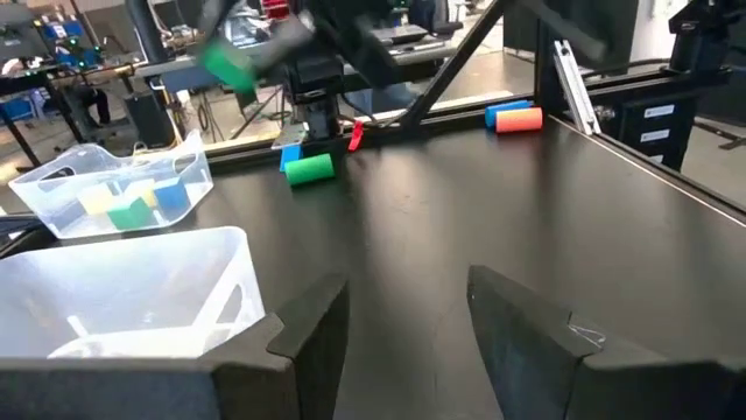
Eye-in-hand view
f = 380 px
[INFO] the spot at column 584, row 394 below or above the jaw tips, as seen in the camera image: Below.
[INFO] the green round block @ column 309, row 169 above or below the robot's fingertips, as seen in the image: Above.
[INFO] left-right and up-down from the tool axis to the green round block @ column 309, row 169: 10 centimetres left, 6 centimetres down.
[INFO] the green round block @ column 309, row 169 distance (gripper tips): 39 centimetres.
